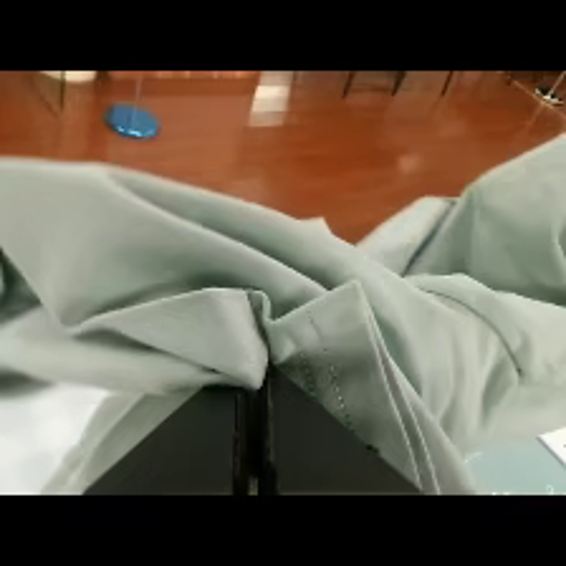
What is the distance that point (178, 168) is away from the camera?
118.4 centimetres

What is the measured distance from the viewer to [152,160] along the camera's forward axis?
3.855 feet
